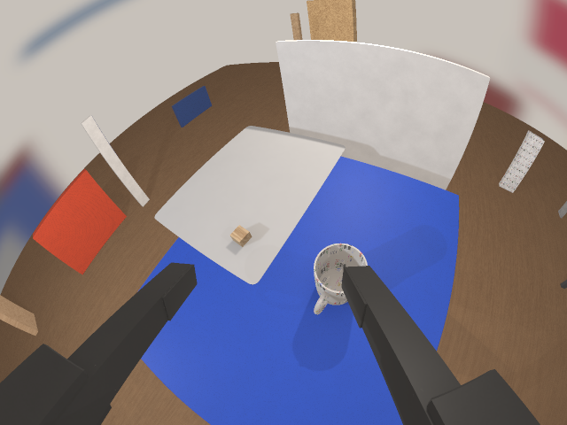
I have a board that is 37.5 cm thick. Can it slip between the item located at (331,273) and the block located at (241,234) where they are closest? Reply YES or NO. NO
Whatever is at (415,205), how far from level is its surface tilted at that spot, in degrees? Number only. 0
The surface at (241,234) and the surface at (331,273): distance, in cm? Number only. 20.4
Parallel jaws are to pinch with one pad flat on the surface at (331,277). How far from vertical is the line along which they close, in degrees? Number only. 0
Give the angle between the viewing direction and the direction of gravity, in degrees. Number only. 38
